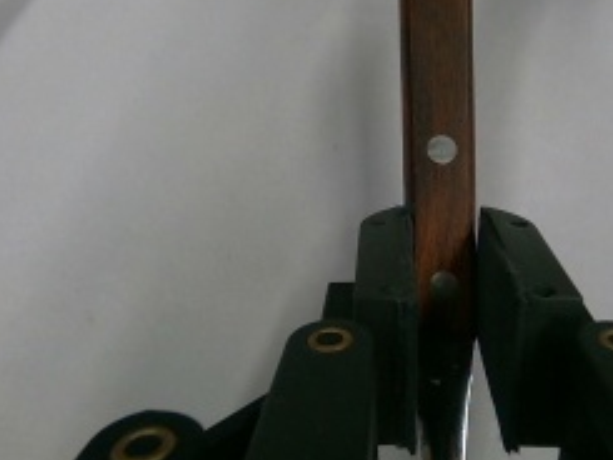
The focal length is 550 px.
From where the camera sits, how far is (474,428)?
0.108 meters

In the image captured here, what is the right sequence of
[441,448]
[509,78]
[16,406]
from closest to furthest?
[441,448], [16,406], [509,78]

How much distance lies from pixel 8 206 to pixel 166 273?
0.151ft

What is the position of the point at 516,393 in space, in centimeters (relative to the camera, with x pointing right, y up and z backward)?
(2.8, -2.2, -6.9)

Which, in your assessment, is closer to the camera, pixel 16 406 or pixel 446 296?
pixel 446 296

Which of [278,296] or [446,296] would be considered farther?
[278,296]

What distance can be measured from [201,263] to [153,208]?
20 millimetres

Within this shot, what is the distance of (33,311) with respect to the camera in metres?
0.140

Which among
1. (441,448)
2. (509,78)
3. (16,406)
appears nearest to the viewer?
(441,448)

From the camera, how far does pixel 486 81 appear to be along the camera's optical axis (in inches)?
6.03

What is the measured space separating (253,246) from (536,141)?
0.083m

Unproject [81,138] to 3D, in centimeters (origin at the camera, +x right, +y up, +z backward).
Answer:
(-6.0, 2.5, -15.7)

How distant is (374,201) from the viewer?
14.2 centimetres

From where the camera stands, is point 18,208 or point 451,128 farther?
point 18,208

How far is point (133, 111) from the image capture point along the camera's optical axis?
0.160 metres

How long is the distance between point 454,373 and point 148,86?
121mm

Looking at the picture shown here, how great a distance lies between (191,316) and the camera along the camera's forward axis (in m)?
0.135

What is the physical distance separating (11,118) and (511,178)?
0.138m

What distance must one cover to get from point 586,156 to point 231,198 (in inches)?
3.85

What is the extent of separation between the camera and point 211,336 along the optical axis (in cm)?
13.3

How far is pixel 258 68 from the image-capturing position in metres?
0.162

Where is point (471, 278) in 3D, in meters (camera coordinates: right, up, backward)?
(0.028, -0.008, -0.089)

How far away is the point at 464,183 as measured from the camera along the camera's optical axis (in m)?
0.091
